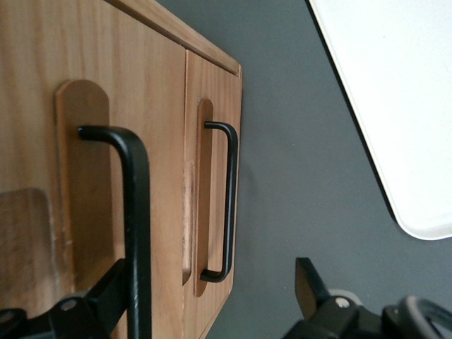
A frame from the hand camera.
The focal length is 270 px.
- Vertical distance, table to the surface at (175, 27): 7.3 inches
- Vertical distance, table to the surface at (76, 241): 11.5 inches
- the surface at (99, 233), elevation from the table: 10.9 inches
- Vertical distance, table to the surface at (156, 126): 8.4 inches
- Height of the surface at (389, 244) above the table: 0.0 inches
